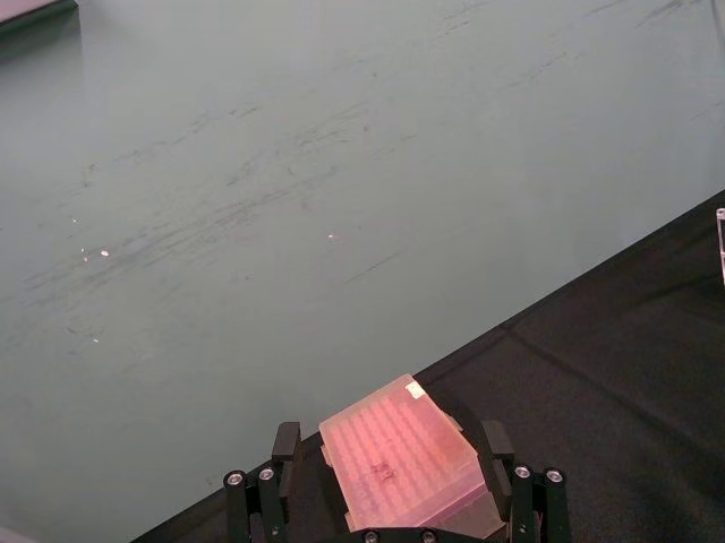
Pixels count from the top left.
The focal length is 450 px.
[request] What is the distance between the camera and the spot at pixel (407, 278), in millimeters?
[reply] 793 millimetres.
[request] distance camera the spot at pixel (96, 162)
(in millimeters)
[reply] 596 millimetres.
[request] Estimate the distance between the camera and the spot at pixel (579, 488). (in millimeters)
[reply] 249 millimetres.
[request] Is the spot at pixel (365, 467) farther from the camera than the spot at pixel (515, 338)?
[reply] No.
